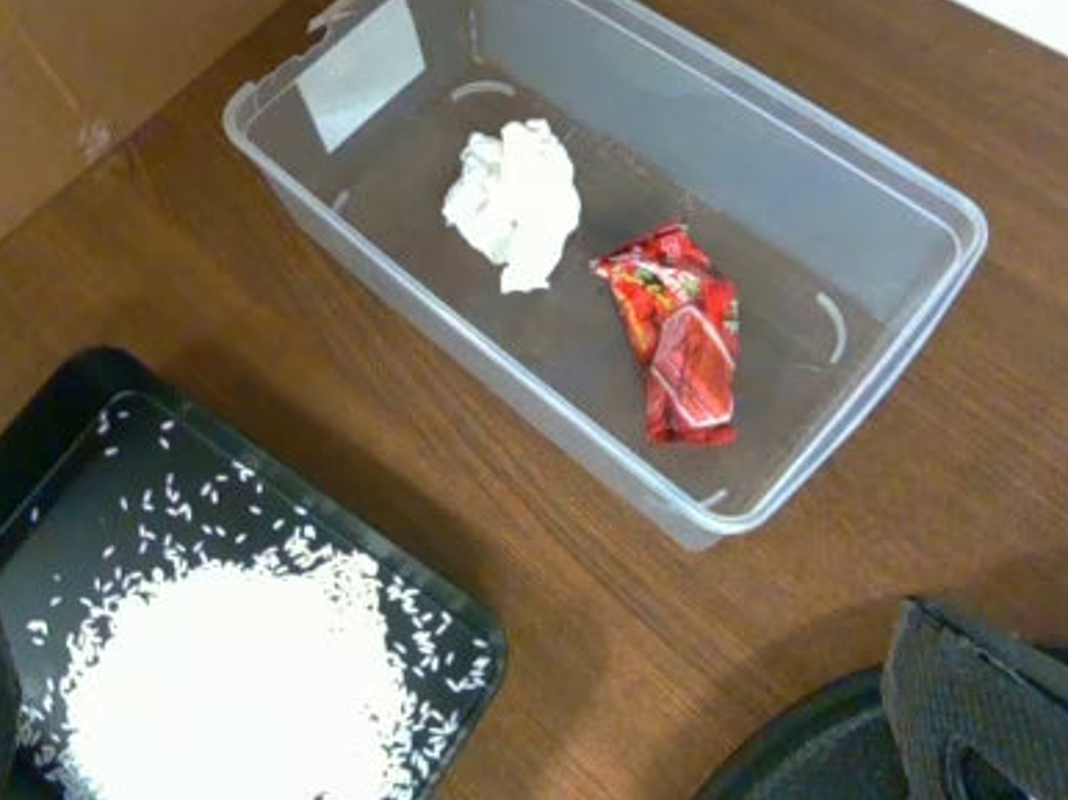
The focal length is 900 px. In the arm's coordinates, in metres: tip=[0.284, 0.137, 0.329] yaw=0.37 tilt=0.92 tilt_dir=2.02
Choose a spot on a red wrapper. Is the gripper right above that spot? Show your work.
Red wrapper: at (673, 297)
Spot straight below the gripper: (537, 748)
Gap right in the picture ≈ 0.074 m
Gap up in the picture ≈ 0.200 m
Picture right, in the arm's axes = (cos(yaw), sin(yaw)) = (cos(0.37), sin(0.37)) = (0.932, 0.362)
Picture up, in the arm's axes = (-sin(yaw), cos(yaw)) = (-0.362, 0.932)
Move = gap right · picture right + gap up · picture up = 0.074 · (0.932, 0.362) + 0.200 · (-0.362, 0.932) = (-0.003, 0.213) m
Goal = tip + move = (0.284, 0.137) + (-0.003, 0.213) = (0.281, 0.350) m
Length of the move = √((-0.003)² + 0.213²) = 0.213 m
Lined up (within 0.02 m)? 0.213 ≥ 0.02, so no
